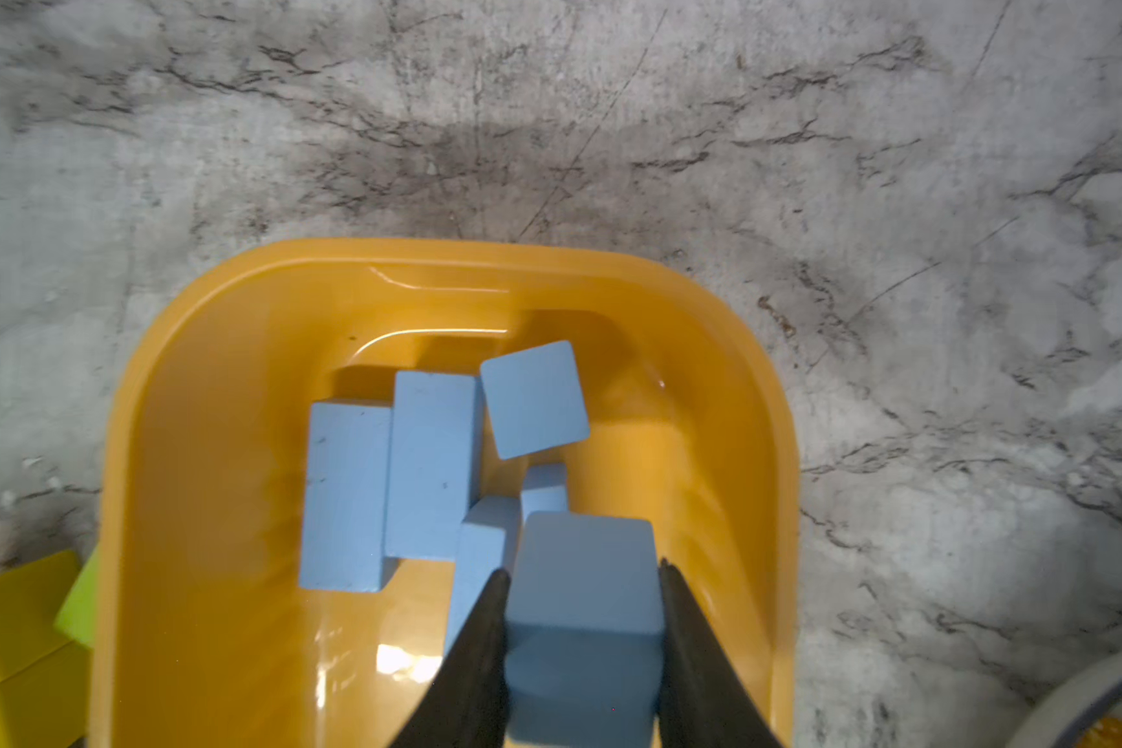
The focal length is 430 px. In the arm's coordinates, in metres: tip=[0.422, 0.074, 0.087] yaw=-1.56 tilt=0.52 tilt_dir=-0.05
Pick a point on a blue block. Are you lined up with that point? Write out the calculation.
Blue block: at (584, 611)
Going straight down, the gripper lands at: (587, 596)
Offset right in the image ≈ -0.001 m
Offset up in the image ≈ 0.007 m (measured parallel to the ground, though from here the point appears below the landing spot)
Image right, in the arm's axes = (cos(yaw), sin(yaw)) = (cos(-1.56), sin(-1.56)) = (0.011, -1.000)
Image up, in the arm's axes = (-sin(yaw), cos(yaw)) = (1.000, 0.011)
Move = offset right × image right + offset up × image up = -0.001 × (0.011, -1.000) + 0.007 × (1.000, 0.011) = (0.007, 0.001) m
Target = tip + move = (0.422, 0.074) + (0.007, 0.001) = (0.429, 0.075) m
Length of the move = √(0.007² + 0.001²) = 0.007 m
Lined up (within 0.02 m)? 0.007 < 0.02, so yes
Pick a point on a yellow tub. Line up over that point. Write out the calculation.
Yellow tub: at (451, 254)
Going straight down, the gripper lands at: (587, 596)
Offset right in the image ≈ -0.033 m
Offset up in the image ≈ 0.072 m
Image right, in the arm's axes = (cos(yaw), sin(yaw)) = (cos(-1.56), sin(-1.56)) = (0.011, -1.000)
Image up, in the arm's axes = (-sin(yaw), cos(yaw)) = (1.000, 0.011)
Move = offset right × image right + offset up × image up = -0.033 × (0.011, -1.000) + 0.072 × (1.000, 0.011) = (0.072, 0.034) m
Target = tip + move = (0.422, 0.074) + (0.072, 0.034) = (0.494, 0.108) m
Length of the move = √(0.072² + 0.034²) = 0.080 m
Lined up to begin with (within 0.02 m)? 0.080 ≥ 0.02, so no
